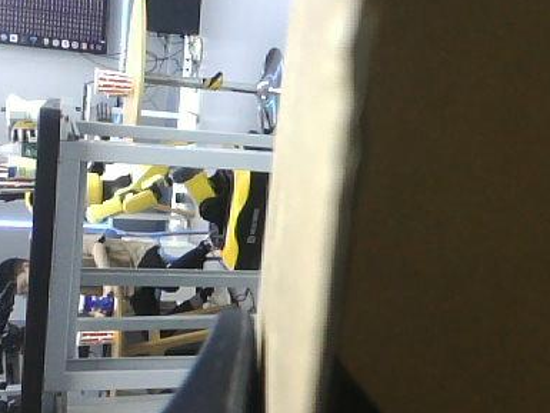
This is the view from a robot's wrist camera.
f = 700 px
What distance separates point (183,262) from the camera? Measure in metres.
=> Its depth is about 4.190 metres.
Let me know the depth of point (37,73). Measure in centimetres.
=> 557.2 centimetres, roughly.
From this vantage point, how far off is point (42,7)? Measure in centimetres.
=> Estimated at 548.1 centimetres.
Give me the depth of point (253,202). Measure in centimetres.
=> The camera is 328.3 centimetres from point (253,202).
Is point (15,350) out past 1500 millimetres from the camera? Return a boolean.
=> true
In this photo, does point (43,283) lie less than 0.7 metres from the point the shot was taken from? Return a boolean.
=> false
